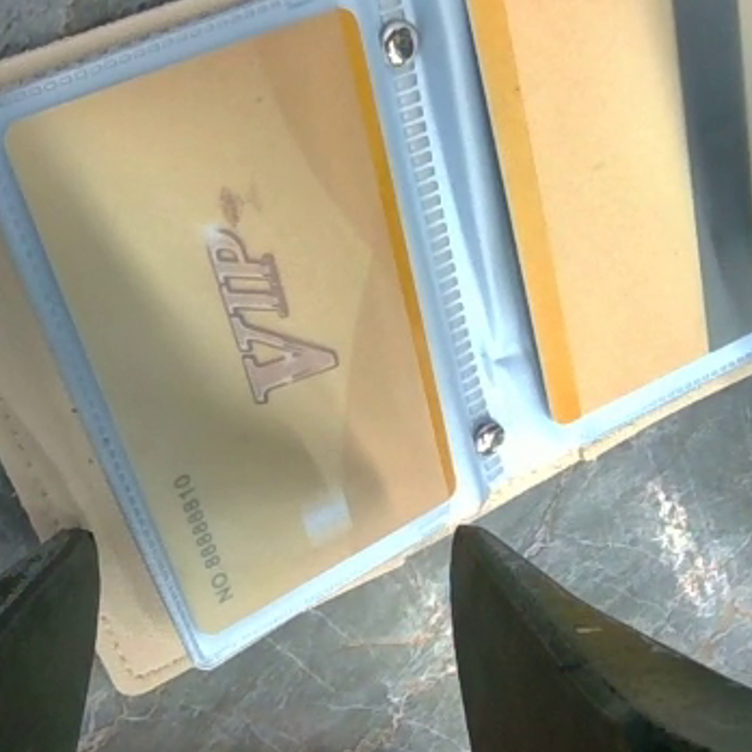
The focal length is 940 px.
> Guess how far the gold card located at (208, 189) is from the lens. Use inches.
roughly 5.6 in
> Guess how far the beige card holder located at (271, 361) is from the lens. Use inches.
roughly 6.1 in
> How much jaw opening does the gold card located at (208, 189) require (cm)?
roughly 5.6 cm
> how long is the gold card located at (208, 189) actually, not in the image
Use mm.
roughly 90 mm
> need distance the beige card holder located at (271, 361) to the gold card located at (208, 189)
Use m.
roughly 0.030 m
